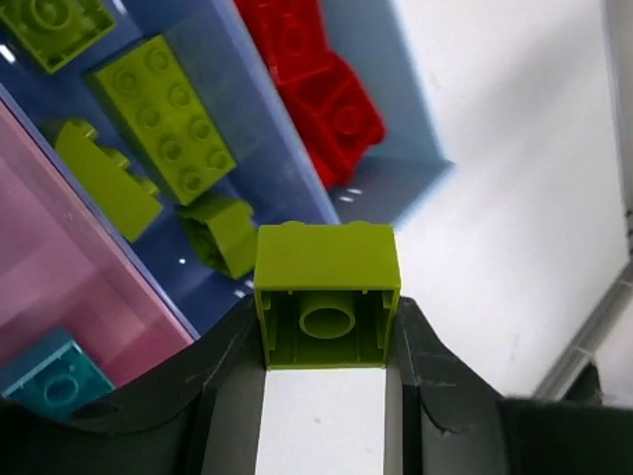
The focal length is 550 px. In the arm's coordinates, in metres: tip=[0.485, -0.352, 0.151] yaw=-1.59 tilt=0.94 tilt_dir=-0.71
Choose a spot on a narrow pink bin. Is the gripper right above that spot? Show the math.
Narrow pink bin: at (63, 260)
Where the gripper would land: (316, 310)
Gap right in the image ≈ -0.031 m
Gap up in the image ≈ -0.005 m (as if seen from straight overhead; perspective puts the point's pixel above the landing spot)
Image right, in the arm's axes = (cos(yaw), sin(yaw)) = (cos(-1.59), sin(-1.59)) = (-0.019, -1.000)
Image up, in the arm's axes = (-sin(yaw), cos(yaw)) = (1.000, -0.019)
Move = gap right × image right + gap up × image up = -0.031 × (-0.019, -1.000) + (-0.005) × (1.000, -0.019) = (-0.004, 0.031) m
Goal = tip + move = (0.485, -0.352) + (-0.004, 0.031) = (0.481, -0.321) m
Distance to move = √((-0.004)² + 0.031²) = 0.031 m
Lined up (within 0.02 m)? 0.031 ≥ 0.02, so no
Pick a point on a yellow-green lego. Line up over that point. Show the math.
Yellow-green lego: at (326, 275)
Where the gripper would land: (316, 310)
Gap right in the image ≈ -0.012 m
Gap up in the image ≈ 0.017 m
Image right, in the arm's axes = (cos(yaw), sin(yaw)) = (cos(-1.59), sin(-1.59)) = (-0.019, -1.000)
Image up, in the arm's axes = (-sin(yaw), cos(yaw)) = (1.000, -0.019)
Move = gap right × image right + gap up × image up = -0.012 × (-0.019, -1.000) + 0.017 × (1.000, -0.019) = (0.017, 0.012) m
Goal = tip + move = (0.485, -0.352) + (0.017, 0.012) = (0.502, -0.340) m
Distance to move = √(0.017² + 0.012²) = 0.021 m
Lined up already (within 0.02 m)? 0.021 ≥ 0.02, so no
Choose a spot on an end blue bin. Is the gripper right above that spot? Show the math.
End blue bin: at (397, 93)
Where the gripper would land: (316, 310)
Gap right in the image ≈ 0.109 m
Gap up in the image ≈ 0.067 m
Image right, in the arm's axes = (cos(yaw), sin(yaw)) = (cos(-1.59), sin(-1.59)) = (-0.019, -1.000)
Image up, in the arm's axes = (-sin(yaw), cos(yaw)) = (1.000, -0.019)
Move = gap right × image right + gap up × image up = 0.109 × (-0.019, -1.000) + 0.067 × (1.000, -0.019) = (0.065, -0.110) m
Goal = tip + move = (0.485, -0.352) + (0.065, -0.110) = (0.550, -0.462) m
Distance to move = √(0.065² + (-0.110)²) = 0.128 m
Lined up (within 0.02 m)? 0.128 ≥ 0.02, so no
